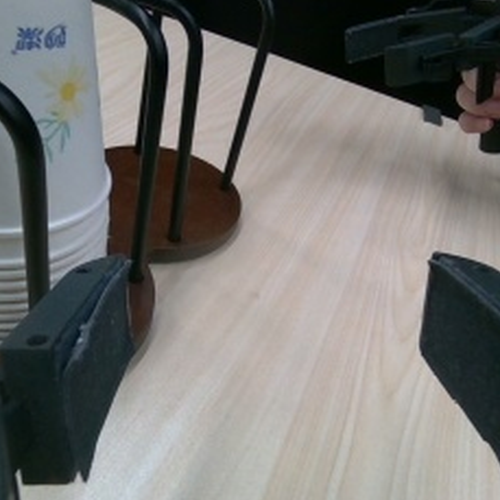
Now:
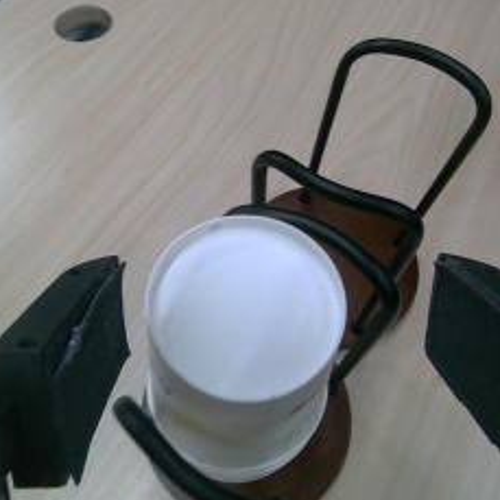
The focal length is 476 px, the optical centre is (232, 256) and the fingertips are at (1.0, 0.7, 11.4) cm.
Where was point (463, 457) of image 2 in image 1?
[276, 356]
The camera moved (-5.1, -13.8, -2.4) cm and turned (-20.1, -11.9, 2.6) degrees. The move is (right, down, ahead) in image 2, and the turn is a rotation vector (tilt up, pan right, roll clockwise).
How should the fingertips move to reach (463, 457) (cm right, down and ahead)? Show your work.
Same point in image 1: (276, 356)
Lens distortion: small
With the camera's turn undone = (276, 356) rotated by (20.1, 11.9, -2.6) degrees = (380, 183)
Parallax in y = 183 - 457 = -274 px
Pixels from centre = 183 - 256 = -73 px
Depth = (focal length * move down - pixels from centre * move ahead) / parallax = (476 * (-13.8) - (-73) * (-2.4)) / (-274) = (-6568.8 - 175.2) / (-274) = -6744 / (-274) = 24.6 cm
Right of the camera ~ 12.1 cm
Down from the camera ~ 10.5 cm
From the fingertips = (right, down, depth) - fingertips = (12.1, 10.5, 24.6) - (1.0, 0.7, 11.4) = (11.1, 9.8, 13.2) cm
Between the fingers? no
